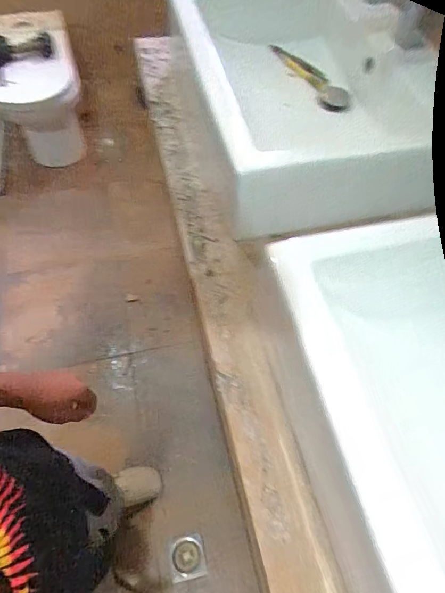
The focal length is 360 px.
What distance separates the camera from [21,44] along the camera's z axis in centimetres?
179.7

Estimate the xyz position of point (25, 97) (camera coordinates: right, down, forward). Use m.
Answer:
(-0.846, -0.857, 1.562)

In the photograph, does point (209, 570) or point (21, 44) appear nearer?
point (209, 570)

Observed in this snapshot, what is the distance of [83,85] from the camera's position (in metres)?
1.646

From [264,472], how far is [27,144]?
2368 mm

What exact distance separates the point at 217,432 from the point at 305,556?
2.735ft

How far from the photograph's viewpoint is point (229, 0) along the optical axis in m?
0.884

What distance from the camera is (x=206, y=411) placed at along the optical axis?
1.288m

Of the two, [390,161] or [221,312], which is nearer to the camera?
[221,312]

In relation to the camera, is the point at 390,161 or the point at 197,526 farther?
the point at 197,526

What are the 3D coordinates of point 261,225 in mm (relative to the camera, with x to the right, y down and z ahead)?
(81, -147, 752)

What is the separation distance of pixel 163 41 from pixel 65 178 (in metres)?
1.094

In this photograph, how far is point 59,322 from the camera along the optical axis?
1483mm

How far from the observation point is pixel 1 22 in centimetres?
181.3

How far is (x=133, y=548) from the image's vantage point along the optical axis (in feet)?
3.526

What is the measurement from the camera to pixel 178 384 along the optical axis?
136.3cm

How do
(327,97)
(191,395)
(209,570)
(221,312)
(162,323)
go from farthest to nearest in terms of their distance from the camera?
(162,323) → (191,395) → (209,570) → (327,97) → (221,312)

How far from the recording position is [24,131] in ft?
6.872

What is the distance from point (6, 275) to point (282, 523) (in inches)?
62.34

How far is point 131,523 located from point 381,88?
131.7 cm

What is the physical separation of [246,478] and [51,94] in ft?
5.346

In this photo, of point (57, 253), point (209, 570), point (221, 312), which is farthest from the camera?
point (57, 253)

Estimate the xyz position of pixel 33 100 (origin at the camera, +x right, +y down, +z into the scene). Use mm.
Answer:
(-813, -841, 1561)
